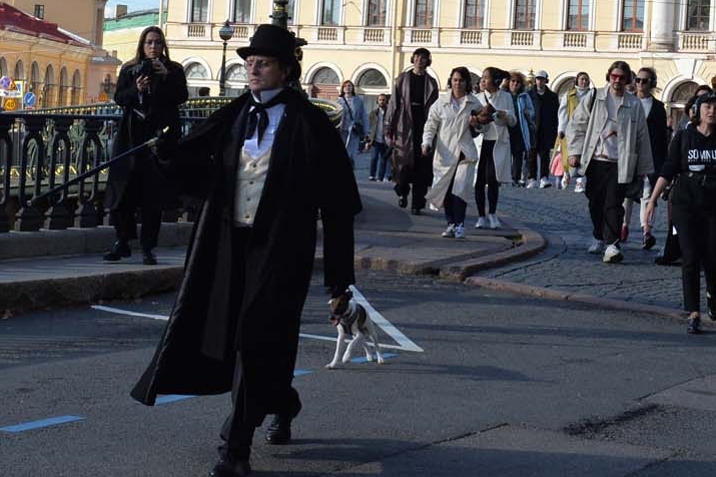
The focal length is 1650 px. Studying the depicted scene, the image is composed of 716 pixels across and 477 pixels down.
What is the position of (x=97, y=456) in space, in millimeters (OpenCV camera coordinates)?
(-1089, 909, 6982)

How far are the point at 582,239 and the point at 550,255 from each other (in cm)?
194

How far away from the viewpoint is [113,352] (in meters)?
9.88

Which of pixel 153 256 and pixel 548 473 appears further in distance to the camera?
pixel 153 256

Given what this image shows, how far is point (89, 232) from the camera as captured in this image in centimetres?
1401

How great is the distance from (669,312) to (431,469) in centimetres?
580

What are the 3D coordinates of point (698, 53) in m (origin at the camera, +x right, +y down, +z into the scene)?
(12.76, -6.92, 61.31)

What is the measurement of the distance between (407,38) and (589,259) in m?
52.0

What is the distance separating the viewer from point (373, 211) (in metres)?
19.3

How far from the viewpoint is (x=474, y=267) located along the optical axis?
14.5 metres

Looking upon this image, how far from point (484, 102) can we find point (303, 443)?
12.0 metres

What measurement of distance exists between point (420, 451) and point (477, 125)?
9.67m

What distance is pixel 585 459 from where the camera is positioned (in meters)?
7.24

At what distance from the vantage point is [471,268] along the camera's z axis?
1447cm

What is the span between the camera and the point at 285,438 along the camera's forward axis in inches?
288

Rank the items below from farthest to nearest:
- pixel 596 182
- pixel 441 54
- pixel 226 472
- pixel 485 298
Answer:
pixel 441 54, pixel 596 182, pixel 485 298, pixel 226 472

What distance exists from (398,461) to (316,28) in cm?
6312

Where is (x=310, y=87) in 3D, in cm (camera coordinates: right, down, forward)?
(-189, -604, 6585)

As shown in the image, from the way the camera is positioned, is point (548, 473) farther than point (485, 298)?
No

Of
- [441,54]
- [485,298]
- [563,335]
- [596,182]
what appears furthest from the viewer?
[441,54]

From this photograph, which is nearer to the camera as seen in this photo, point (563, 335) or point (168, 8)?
point (563, 335)

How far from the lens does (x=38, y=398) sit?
326 inches

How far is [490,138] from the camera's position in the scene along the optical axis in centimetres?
1764
